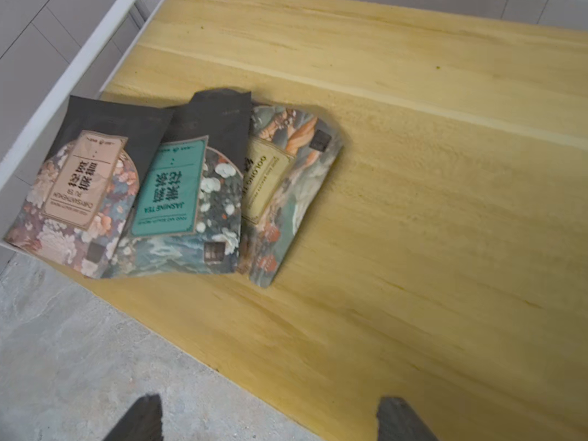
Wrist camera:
**Question:** What's the distance from the claw tips to the tan label near column 81, row 185? Reply in plain English.
**Answer:** The tan label near column 81, row 185 sits 15.4 cm from the gripper's fingertips.

